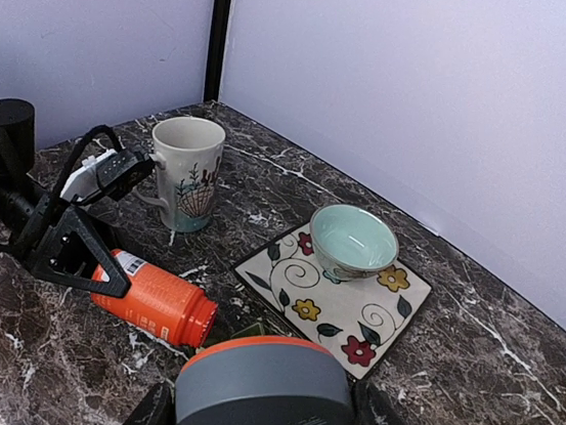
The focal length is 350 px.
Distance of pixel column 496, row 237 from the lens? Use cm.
55.1 centimetres

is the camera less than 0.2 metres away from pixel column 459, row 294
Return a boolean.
false

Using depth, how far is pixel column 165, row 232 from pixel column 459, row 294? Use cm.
45.1 centimetres

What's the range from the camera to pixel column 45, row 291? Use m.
0.344 metres

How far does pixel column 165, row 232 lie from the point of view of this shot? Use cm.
46.8 centimetres

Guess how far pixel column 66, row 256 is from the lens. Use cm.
24.3 centimetres

